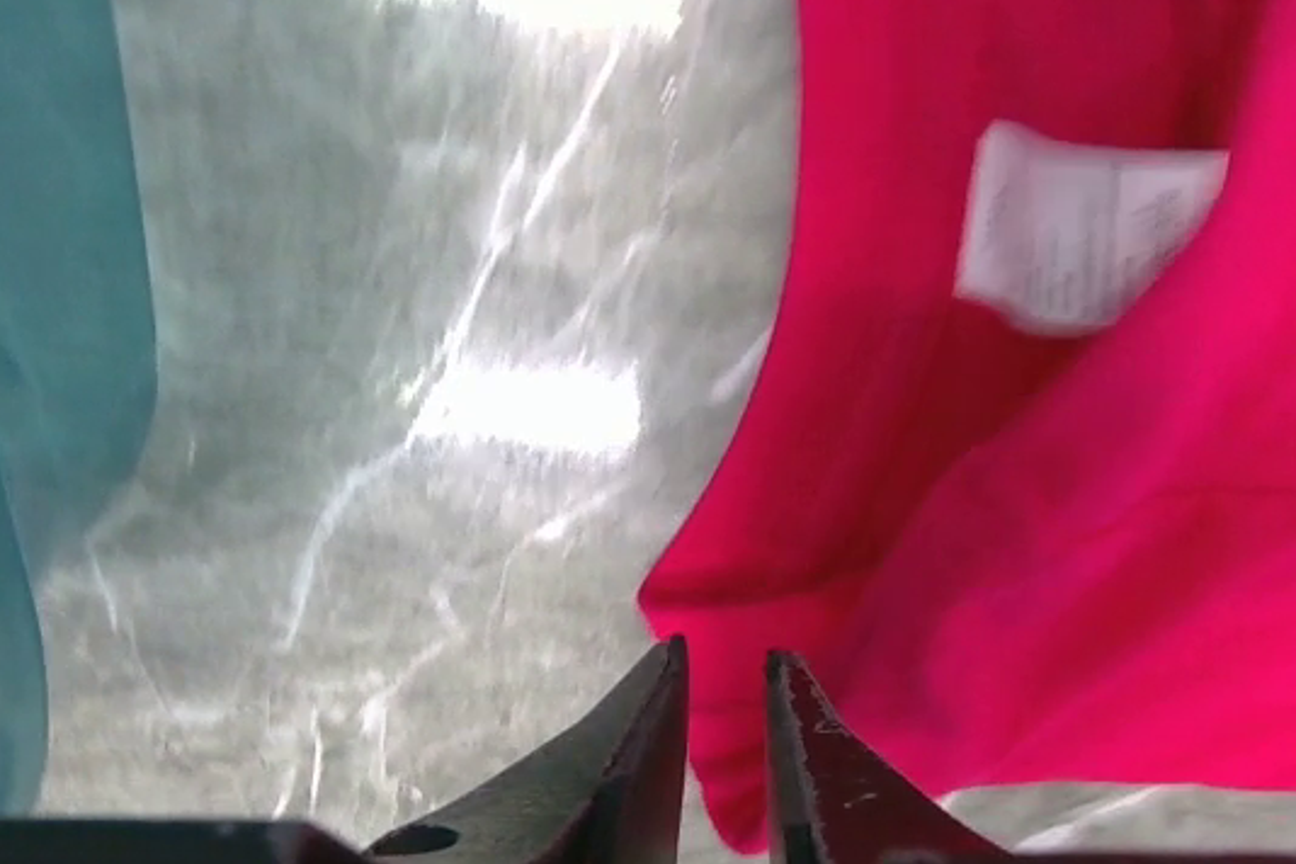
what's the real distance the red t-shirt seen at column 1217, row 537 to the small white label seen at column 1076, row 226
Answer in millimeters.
61 mm
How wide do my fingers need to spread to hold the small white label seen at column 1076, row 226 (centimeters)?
3.6 cm
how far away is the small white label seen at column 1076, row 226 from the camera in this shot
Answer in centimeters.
15.2 cm
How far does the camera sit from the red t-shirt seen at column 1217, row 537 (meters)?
0.169 m
